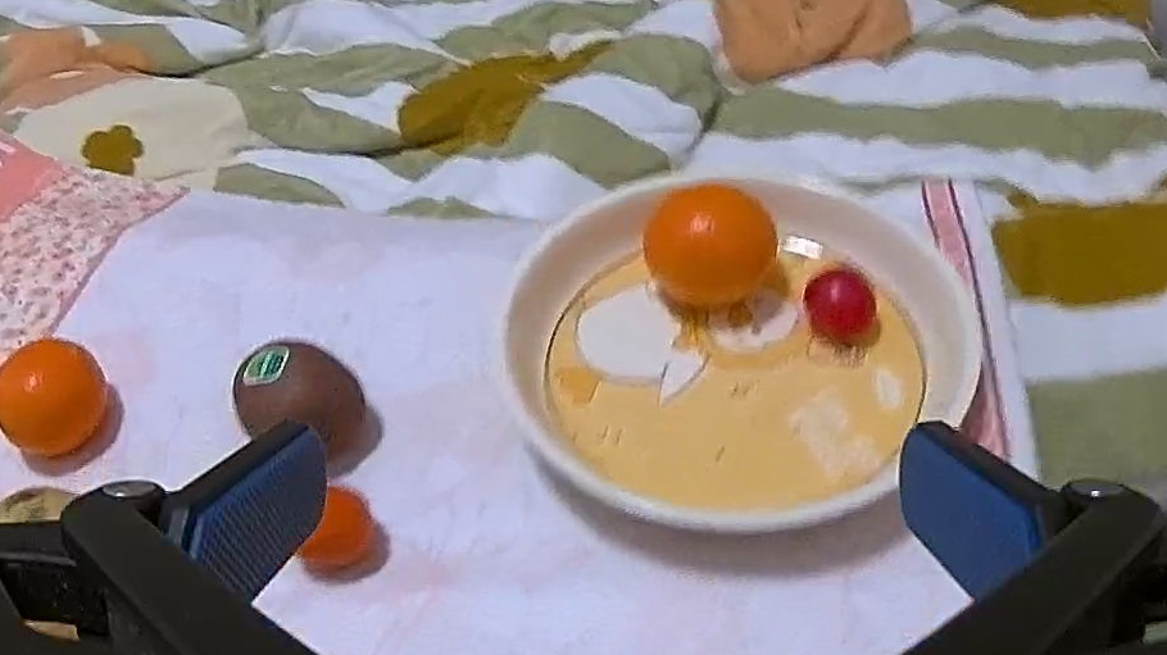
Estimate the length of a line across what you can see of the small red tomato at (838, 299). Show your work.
True span ≈ 3.8 cm
Opposite edges: (826, 267), (856, 348)
Span in the image = √((856 - 826)² + (348 - 267)²) = 86 px
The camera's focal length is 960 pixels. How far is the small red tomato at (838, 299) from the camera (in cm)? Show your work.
Depth = focal length · true span / span in the image = 960 · 3.8 / 86 = 42.4 cm
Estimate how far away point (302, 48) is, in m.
1.030
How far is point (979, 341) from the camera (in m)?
0.364
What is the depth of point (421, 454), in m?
0.380
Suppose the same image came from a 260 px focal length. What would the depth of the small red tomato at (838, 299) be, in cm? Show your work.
Depth = focal length · true span / span in the image = 260 · 3.8 / 86 = 11.5 cm
